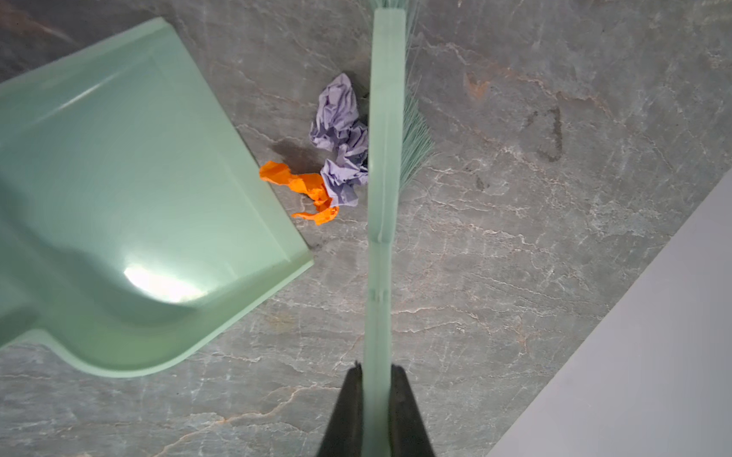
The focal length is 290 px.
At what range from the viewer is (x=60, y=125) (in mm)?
143

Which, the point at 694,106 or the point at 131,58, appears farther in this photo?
the point at 694,106

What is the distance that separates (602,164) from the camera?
245mm

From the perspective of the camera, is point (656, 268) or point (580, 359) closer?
point (656, 268)

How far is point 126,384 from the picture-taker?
21.4cm

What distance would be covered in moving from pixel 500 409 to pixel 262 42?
0.43 metres

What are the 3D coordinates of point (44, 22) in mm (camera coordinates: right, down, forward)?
(-144, -87, 131)

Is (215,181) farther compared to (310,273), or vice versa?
(310,273)

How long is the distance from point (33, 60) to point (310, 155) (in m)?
0.13

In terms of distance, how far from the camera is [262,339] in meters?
0.23

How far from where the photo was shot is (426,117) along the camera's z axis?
0.625 ft

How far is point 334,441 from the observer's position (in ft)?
0.22

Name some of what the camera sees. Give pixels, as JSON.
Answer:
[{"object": "brush", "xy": [384, 173]}]

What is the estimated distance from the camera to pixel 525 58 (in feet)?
0.63

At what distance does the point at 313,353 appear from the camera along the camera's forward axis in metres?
0.25

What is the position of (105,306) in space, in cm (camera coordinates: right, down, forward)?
(-15.2, 4.3, 17.3)

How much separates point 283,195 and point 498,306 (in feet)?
0.74

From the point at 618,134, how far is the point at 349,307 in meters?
0.26
